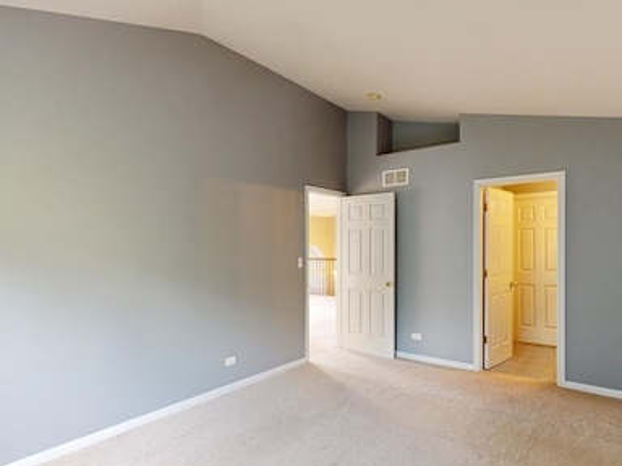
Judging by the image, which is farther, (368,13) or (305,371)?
(305,371)

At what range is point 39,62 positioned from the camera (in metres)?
2.83

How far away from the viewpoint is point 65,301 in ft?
9.51

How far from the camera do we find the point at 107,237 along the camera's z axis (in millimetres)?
3128

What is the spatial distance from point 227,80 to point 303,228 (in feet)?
5.77

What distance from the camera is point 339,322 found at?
558 cm

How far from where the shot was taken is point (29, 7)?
2765mm

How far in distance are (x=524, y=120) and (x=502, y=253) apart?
1.47 m

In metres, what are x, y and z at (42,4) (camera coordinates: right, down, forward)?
(-1.68, -1.43, 2.76)

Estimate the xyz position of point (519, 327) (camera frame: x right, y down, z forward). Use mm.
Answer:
(2923, 1337, 5987)

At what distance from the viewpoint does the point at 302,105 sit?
4915 mm

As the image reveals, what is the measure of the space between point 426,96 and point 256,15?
190 centimetres

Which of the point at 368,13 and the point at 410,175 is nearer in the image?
the point at 368,13

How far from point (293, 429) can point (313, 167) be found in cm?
294

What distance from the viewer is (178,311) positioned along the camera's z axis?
11.8 feet

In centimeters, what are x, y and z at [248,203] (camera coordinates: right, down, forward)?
(-62, -29, 426)

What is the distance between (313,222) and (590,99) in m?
10.1

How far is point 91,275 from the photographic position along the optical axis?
3.03 metres

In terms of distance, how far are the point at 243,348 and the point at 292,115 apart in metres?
2.54

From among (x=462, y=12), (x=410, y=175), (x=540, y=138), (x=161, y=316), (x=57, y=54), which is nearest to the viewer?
(x=462, y=12)

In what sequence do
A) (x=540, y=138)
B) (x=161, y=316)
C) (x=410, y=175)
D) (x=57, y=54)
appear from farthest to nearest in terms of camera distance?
(x=410, y=175) > (x=540, y=138) > (x=161, y=316) > (x=57, y=54)

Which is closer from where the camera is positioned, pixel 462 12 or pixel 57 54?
pixel 462 12

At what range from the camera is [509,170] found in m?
4.38
